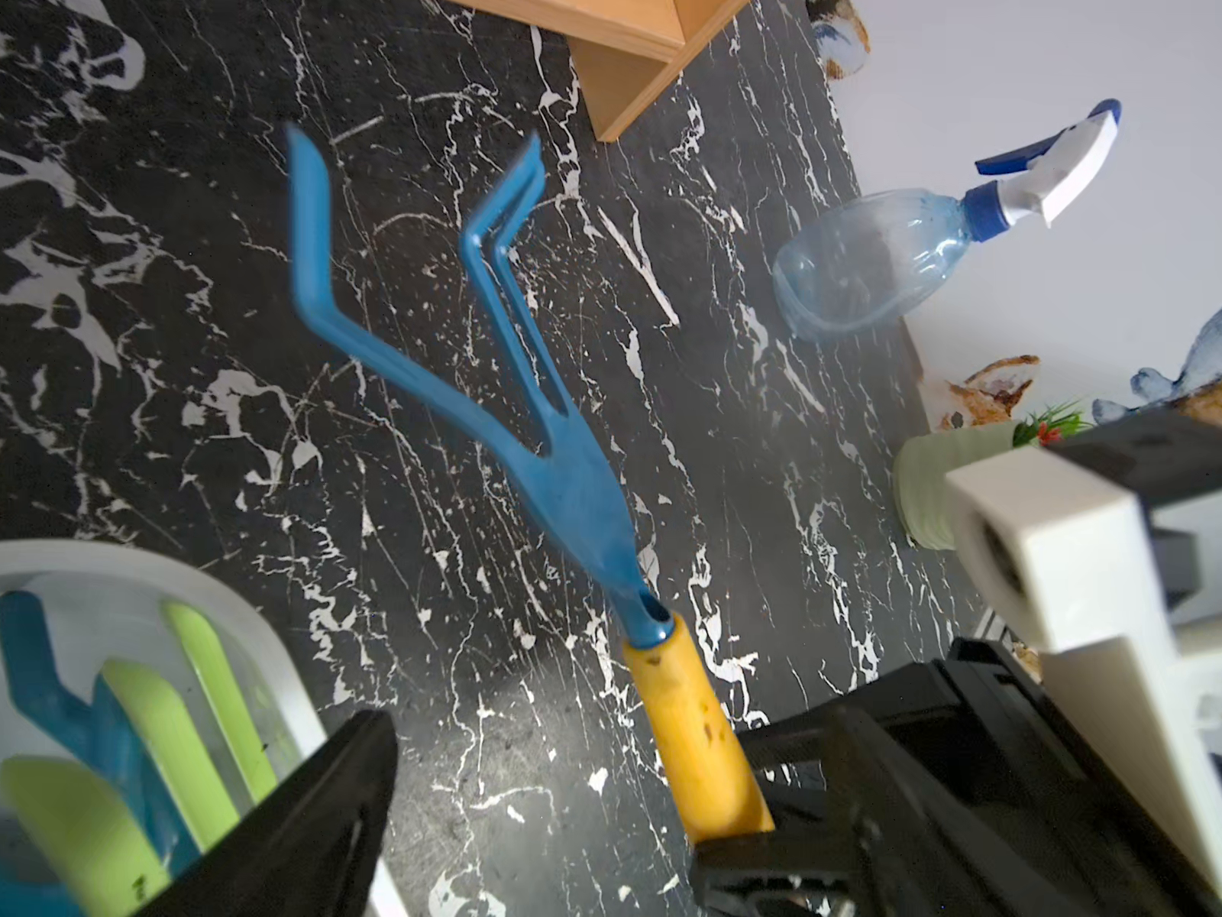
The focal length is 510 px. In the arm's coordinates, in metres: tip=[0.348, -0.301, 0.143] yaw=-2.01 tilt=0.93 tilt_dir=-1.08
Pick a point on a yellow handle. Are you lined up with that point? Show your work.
Yellow handle: pixel (707, 769)
Spot straight below the gripper: (400, 654)
Gap right in the image ≈ 0.051 m
Gap up in the image ≈ -0.021 m
Image right, in the arm's axes = (cos(yaw), sin(yaw)) = (cos(-2.01), sin(-2.01)) = (-0.425, -0.905)
Image up, in the arm's axes = (-sin(yaw), cos(yaw)) = (0.905, -0.425)
Move = gap right × image right + gap up × image up = 0.051 × (-0.425, -0.905) + (-0.021) × (0.905, -0.425) = (-0.041, -0.037) m
Target = tip + move = (0.348, -0.301) + (-0.041, -0.037) = (0.307, -0.338) m
Length of the move = √((-0.041)² + (-0.037)²) = 0.055 m
Lined up (within 0.02 m)? 0.055 ≥ 0.02, so no
